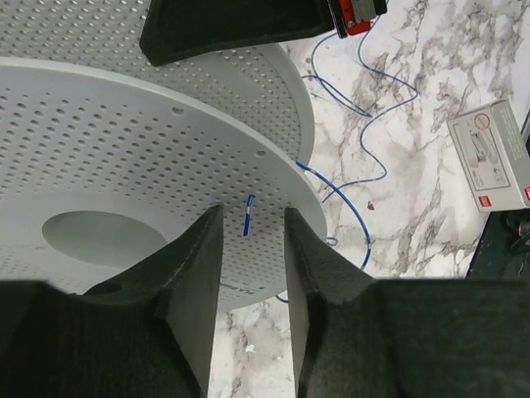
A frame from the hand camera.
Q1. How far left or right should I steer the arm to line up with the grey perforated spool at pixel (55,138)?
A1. left: 5.8 cm

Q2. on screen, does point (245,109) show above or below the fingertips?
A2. above

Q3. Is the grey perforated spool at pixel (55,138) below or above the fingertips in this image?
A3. above

